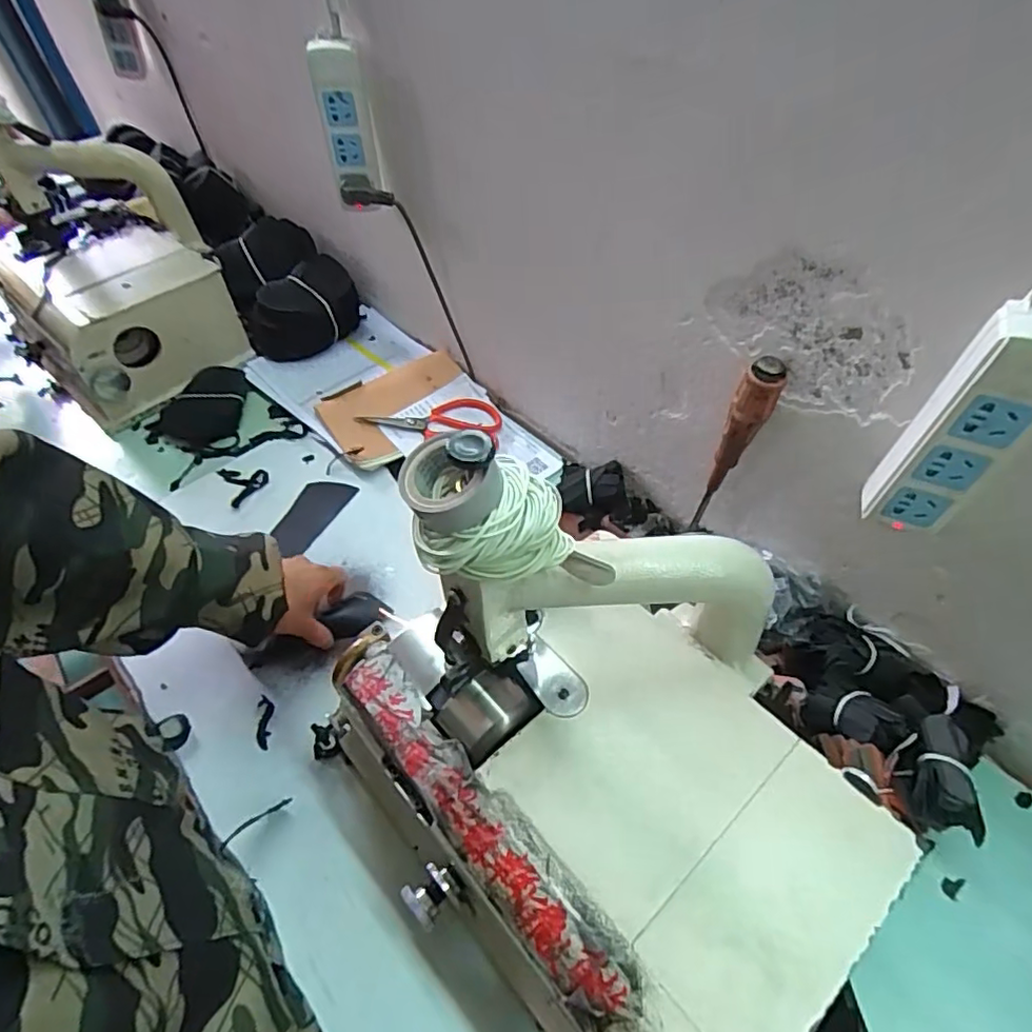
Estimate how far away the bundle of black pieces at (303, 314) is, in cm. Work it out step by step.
Edge pixels: (251, 344), (355, 284)
Actual size ≈ 17.7 cm
Apparent size = √((355 − 251)² + (344 − 284)²) = 120 px
Focal length ≈ 620 px
Distance = focal length × actual size ÷ apparent size = 620 × 17.7 ÷ 120 = 91.5 cm
